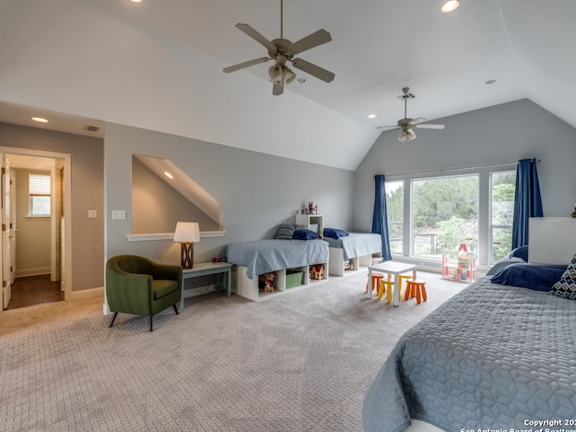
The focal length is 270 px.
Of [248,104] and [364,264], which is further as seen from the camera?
[364,264]

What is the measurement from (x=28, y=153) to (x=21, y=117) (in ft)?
1.74

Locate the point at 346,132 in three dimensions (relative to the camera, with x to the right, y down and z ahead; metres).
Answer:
(1.26, -1.80, 5.74)

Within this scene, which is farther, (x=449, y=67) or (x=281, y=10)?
(x=449, y=67)

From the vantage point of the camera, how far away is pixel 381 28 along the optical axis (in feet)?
8.65

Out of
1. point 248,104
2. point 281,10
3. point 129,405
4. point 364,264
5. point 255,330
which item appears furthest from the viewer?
point 364,264

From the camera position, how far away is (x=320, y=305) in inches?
147

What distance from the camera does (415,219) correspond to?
6.12m

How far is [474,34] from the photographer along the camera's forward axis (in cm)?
275

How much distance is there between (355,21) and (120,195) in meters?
3.33

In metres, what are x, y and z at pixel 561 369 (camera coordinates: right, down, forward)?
(1.06, 0.60, 1.03)

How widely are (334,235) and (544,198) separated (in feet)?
11.8

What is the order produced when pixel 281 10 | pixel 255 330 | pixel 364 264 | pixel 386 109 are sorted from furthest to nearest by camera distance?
pixel 364 264 → pixel 386 109 → pixel 255 330 → pixel 281 10

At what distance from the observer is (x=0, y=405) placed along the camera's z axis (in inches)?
70.7

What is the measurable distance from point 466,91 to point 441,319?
13.8 feet

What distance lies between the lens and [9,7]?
2122 millimetres

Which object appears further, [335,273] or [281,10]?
[335,273]

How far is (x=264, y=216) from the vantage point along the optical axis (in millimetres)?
5004

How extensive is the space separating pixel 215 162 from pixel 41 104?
2.06 m

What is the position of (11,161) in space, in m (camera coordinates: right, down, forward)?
(-4.65, -0.92, 4.52)

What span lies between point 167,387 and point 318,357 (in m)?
1.23

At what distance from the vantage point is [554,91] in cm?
339

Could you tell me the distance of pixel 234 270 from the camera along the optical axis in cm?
428
